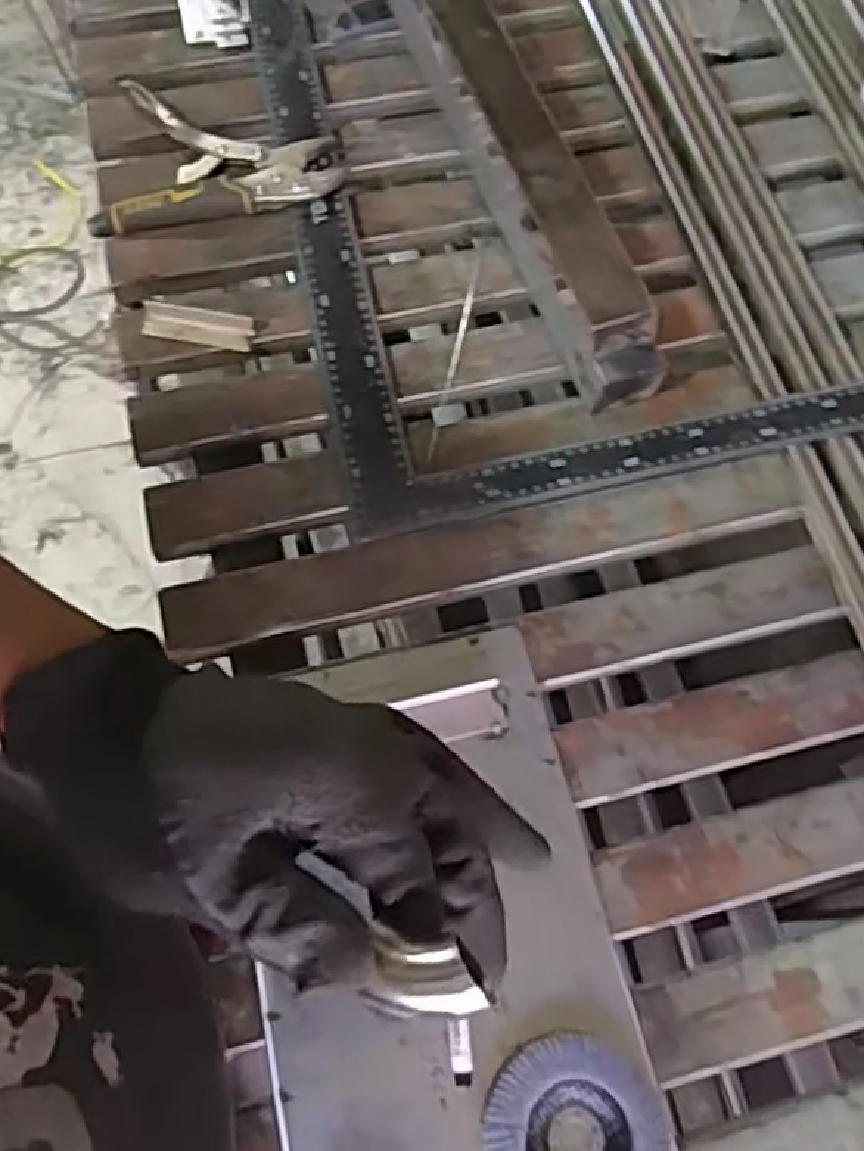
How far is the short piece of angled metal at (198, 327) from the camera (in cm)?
72.4
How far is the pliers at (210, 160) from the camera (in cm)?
79.5
